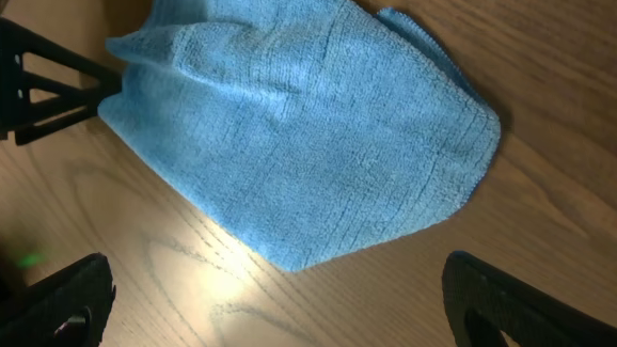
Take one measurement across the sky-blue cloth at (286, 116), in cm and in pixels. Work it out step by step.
Actual size ≈ 19.6 cm
Edge pixels: (213, 217), (365, 11)
Size in the image = √((365 - 213)² + (217 - 11)²) = 256 px
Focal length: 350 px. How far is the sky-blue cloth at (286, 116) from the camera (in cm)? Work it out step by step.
Distance from the camera = focal length · actual size / size in the image = 350 · 19.6 / 256 = 26.8 cm
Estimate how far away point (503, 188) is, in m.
0.231
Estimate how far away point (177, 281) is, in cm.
32.2
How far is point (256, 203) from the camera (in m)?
0.279
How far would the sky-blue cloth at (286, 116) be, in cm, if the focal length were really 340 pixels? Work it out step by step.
Distance from the camera = focal length · actual size / size in the image = 340 · 19.6 / 256 = 26.0 cm
